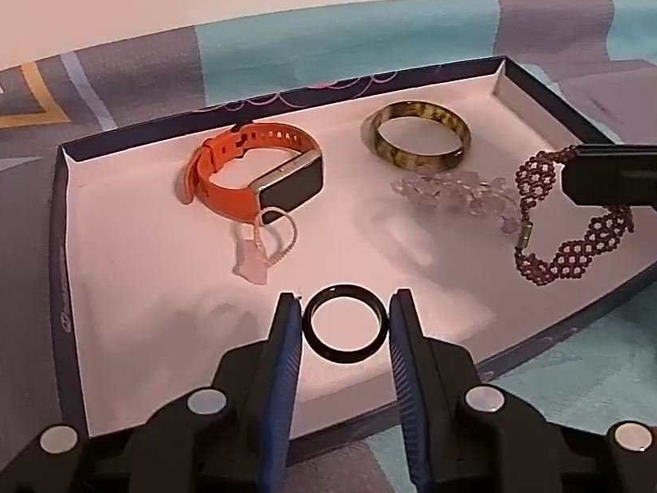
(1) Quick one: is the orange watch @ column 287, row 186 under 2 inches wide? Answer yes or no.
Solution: No
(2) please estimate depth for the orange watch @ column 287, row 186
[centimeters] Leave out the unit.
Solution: 23.8
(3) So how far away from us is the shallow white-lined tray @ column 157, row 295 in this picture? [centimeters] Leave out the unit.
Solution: 20.5
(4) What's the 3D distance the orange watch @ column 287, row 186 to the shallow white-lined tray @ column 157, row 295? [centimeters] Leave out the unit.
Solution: 8.0
